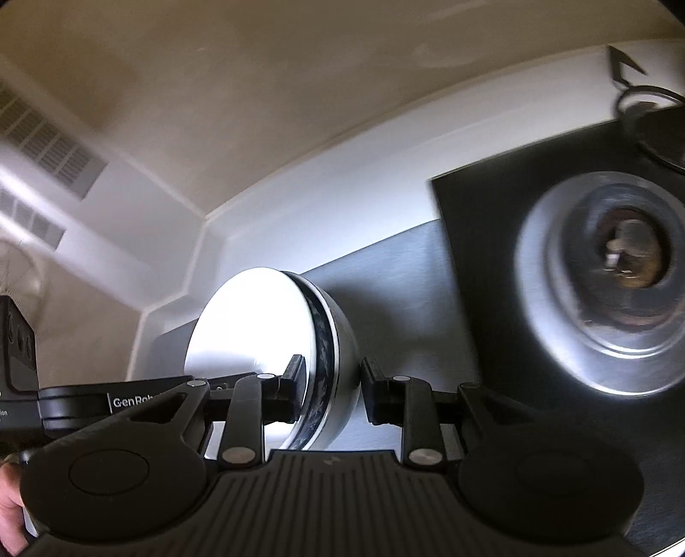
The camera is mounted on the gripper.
1. In terms of distance to the camera, which is greater: the surface at <144, 251> or the surface at <493, 235>?
The surface at <144, 251>.
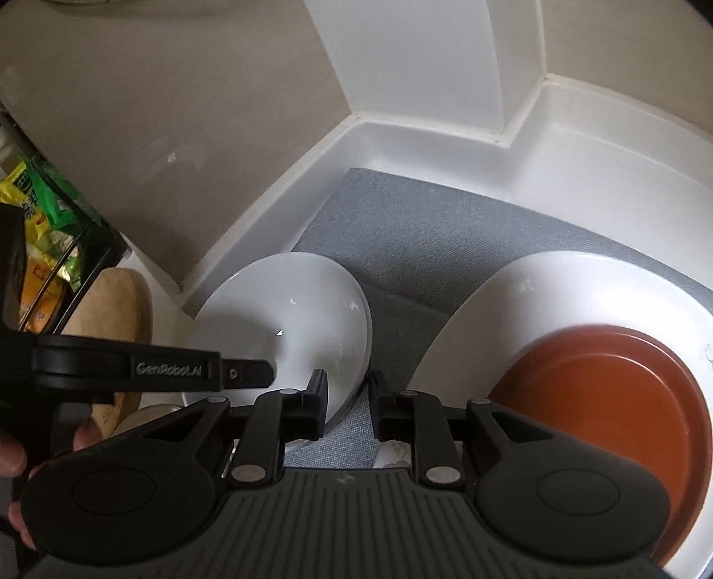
2. In terms of distance to the camera, which is greater: the surface at <92, 220> or the surface at <422, 76>?
The surface at <92, 220>.
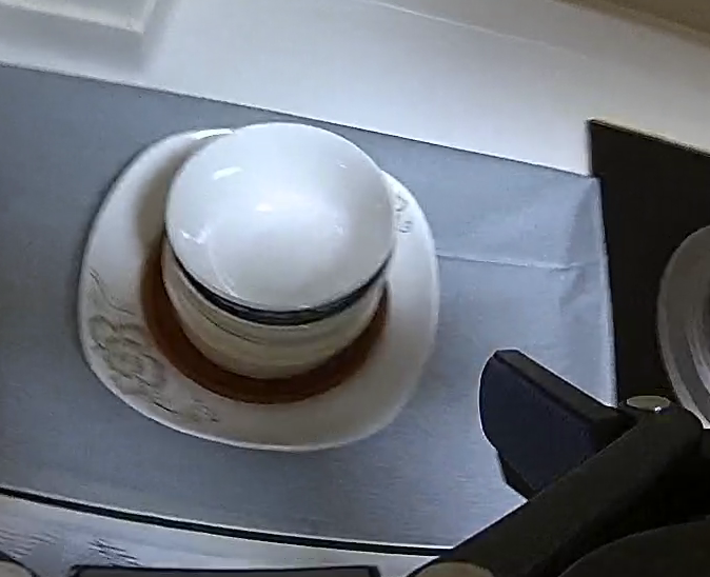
3. In terms of distance to the camera, which is greater: the surface at <415, 91> or the surface at <292, 546>?
The surface at <415, 91>.
